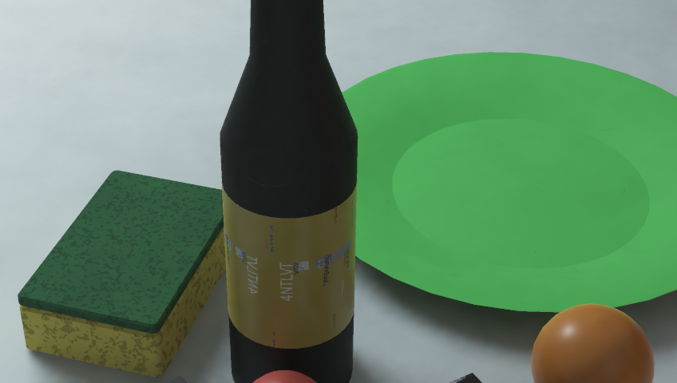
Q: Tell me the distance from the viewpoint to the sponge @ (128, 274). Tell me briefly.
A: The sponge @ (128, 274) has a depth from the camera of 66.0 cm.
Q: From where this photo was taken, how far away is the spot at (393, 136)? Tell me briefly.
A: Relative to the camera, the spot at (393, 136) sits at a depth of 81.4 cm.
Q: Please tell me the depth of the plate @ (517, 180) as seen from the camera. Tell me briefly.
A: The plate @ (517, 180) lies at roughly 78.4 cm from the camera.
